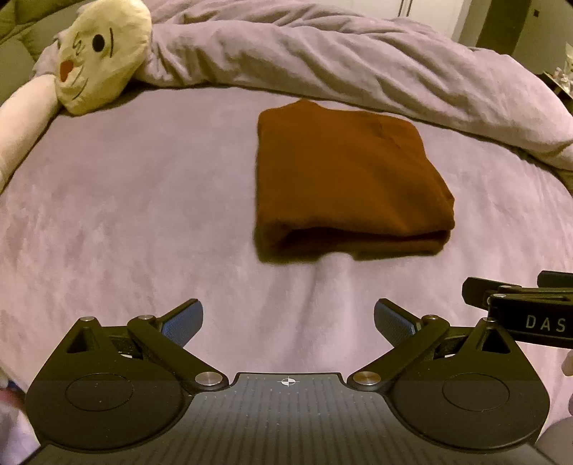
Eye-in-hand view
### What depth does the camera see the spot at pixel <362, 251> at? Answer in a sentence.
Looking through the camera, the spot at pixel <362, 251> is about 281 mm away.

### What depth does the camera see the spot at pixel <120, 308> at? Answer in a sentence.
Looking through the camera, the spot at pixel <120, 308> is about 229 mm away.

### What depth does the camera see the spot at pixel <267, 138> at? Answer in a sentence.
Looking through the camera, the spot at pixel <267, 138> is about 351 mm away.

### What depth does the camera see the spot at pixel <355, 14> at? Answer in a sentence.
Looking through the camera, the spot at pixel <355, 14> is about 488 mm away.

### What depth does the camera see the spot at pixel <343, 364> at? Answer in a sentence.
Looking through the camera, the spot at pixel <343, 364> is about 217 mm away.

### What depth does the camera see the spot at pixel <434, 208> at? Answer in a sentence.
Looking through the camera, the spot at pixel <434, 208> is about 267 mm away.

